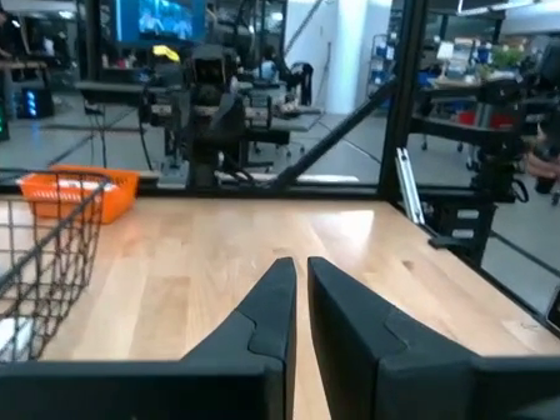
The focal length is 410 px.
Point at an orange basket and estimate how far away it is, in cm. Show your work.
Location: (41, 183)
Edge pixels: (20, 187), (134, 198)
Size in the image = √((134 − 20)² + (198 − 187)²) = 115 px
True size ≈ 16.1 cm
Depth = focal length × true size / size in the image = 410 × 16.1 / 115 = 57.4 cm
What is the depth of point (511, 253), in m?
2.56
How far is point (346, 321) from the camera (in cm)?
7.2
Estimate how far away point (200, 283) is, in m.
0.46
